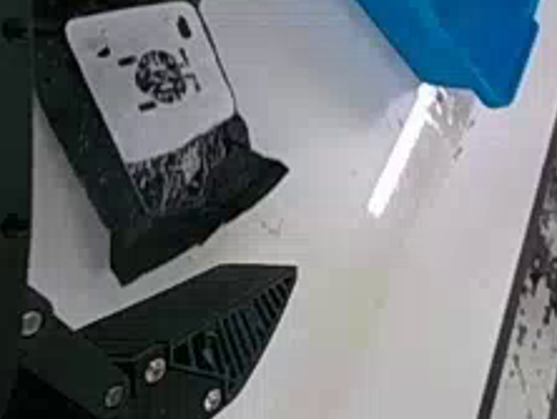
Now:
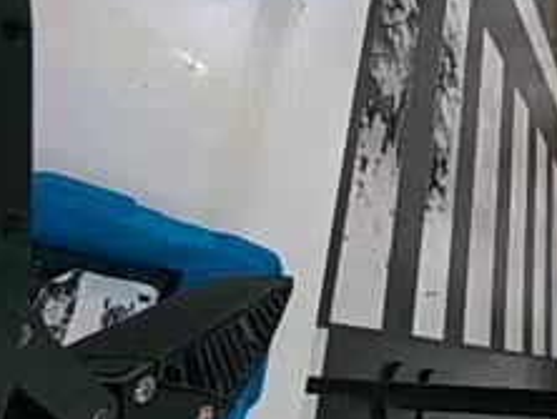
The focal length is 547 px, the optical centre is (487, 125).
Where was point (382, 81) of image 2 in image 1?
[551, 241]
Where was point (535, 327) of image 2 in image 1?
out of view
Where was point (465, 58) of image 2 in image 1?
out of view
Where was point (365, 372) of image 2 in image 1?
out of view
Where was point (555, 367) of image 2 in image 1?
out of view
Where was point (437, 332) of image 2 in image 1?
out of view
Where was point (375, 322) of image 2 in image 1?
out of view
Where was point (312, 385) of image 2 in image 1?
out of view
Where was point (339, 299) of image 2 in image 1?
out of view
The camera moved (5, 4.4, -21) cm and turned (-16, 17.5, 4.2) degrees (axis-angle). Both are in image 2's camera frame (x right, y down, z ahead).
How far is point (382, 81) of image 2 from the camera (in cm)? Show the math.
Match in image 1: (551, 241)
Lens distortion: small
With the camera's turn undone = (551, 241) rotated by (16, -17.5, -4.2) degrees = (384, 87)
Disparity in y = 87 − 81 = 6 px, too small to triangulate
Depth ≈ 249.2 cm
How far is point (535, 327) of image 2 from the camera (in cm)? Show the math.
Match in image 1: out of view, so can't triangulate
Depth ≈ 507.2 cm
